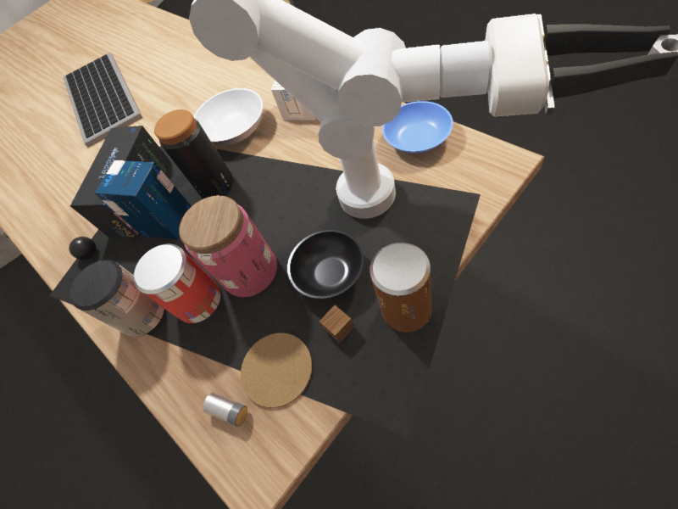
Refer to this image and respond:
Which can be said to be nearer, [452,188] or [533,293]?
[452,188]

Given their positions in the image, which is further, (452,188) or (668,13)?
(668,13)

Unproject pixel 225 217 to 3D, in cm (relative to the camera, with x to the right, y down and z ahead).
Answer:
(-14.2, -4.6, 52.2)

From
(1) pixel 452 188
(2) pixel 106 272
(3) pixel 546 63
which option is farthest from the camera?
(1) pixel 452 188

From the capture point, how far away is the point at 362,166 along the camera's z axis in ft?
1.880

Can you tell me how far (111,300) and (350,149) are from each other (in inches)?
14.29

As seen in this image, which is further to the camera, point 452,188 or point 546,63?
point 452,188

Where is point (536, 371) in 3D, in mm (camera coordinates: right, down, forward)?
(601, 354, 1270)

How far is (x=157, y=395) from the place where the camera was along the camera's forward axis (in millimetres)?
571

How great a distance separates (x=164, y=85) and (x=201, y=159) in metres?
0.416

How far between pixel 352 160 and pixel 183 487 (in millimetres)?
1241

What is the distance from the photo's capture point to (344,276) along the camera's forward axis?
1.970ft

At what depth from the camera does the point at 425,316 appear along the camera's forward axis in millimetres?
521

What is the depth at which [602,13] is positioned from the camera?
200.7cm

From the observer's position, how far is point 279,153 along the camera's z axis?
761 mm

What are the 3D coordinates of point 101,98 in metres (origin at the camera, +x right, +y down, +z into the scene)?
(-0.536, -0.350, 0.943)

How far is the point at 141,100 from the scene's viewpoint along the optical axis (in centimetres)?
93.7

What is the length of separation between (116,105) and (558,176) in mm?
1495

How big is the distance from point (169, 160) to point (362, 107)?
50.2 cm

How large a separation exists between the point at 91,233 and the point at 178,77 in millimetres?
423

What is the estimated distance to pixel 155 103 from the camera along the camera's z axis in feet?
3.022

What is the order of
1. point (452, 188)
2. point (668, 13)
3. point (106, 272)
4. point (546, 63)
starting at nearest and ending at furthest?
1. point (546, 63)
2. point (106, 272)
3. point (452, 188)
4. point (668, 13)

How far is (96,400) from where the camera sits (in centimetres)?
152.1
